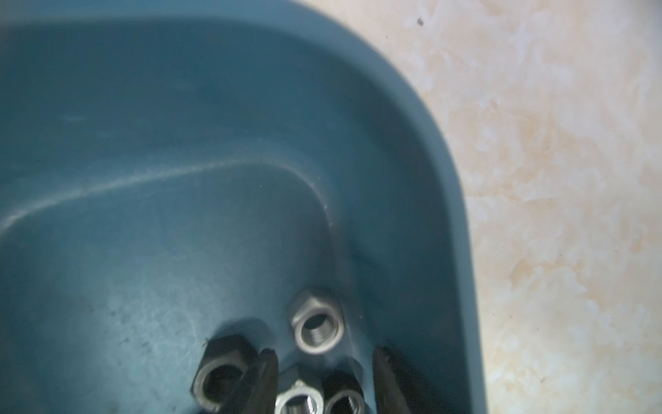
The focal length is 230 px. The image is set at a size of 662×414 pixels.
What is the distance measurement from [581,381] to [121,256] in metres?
0.303

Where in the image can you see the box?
(180,107)

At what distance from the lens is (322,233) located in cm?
11.3

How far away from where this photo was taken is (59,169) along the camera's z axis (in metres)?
0.079

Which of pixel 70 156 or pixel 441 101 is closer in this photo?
pixel 70 156

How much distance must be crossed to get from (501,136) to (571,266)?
4.06 inches

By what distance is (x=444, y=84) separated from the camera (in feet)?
0.405

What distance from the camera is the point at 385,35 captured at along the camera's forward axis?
11.3 centimetres

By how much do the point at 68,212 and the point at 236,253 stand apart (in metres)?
0.060

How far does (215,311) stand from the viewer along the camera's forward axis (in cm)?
10.5

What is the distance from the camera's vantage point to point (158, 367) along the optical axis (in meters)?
0.102

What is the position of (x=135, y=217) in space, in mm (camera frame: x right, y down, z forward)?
(-75, -1, 91)

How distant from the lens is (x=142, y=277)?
3.76 inches

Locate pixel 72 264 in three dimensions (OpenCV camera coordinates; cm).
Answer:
(-9.7, 1.5, 8.9)

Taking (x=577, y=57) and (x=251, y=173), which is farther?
(x=577, y=57)

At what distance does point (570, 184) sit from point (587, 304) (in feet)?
0.278

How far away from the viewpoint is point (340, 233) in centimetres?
11.2

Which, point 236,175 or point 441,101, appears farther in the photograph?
point 441,101
